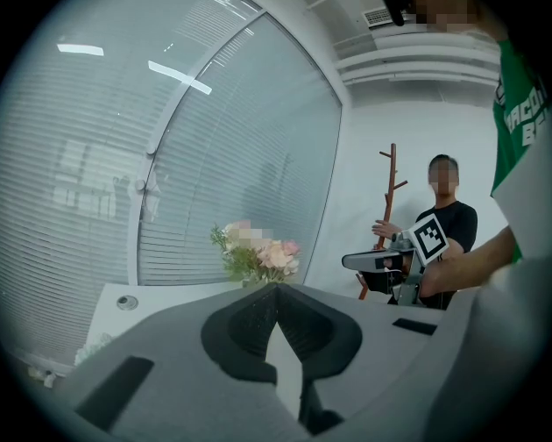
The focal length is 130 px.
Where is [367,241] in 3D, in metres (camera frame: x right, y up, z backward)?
(0.713, -0.164, -0.909)

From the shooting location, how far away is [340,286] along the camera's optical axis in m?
0.945

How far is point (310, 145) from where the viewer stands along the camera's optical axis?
0.791 metres

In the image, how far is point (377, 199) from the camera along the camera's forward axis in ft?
2.968

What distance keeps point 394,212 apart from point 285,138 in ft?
3.196

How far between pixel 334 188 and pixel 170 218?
1.115 m

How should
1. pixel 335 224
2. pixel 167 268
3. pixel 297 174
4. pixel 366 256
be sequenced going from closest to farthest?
pixel 366 256 → pixel 167 268 → pixel 297 174 → pixel 335 224

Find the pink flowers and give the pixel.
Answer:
(258, 258)

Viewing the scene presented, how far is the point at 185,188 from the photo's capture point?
38.6 centimetres

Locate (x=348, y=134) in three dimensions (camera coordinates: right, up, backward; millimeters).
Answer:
(718, 854, -1073)

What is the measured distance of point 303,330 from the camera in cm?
7.2

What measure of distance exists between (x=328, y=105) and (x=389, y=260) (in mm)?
1287

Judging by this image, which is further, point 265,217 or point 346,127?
point 346,127

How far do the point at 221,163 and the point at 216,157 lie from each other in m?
0.028

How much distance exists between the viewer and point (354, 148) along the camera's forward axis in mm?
1028

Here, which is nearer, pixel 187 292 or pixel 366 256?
pixel 366 256

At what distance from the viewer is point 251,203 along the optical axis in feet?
1.910

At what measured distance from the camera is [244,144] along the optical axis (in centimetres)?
49.8
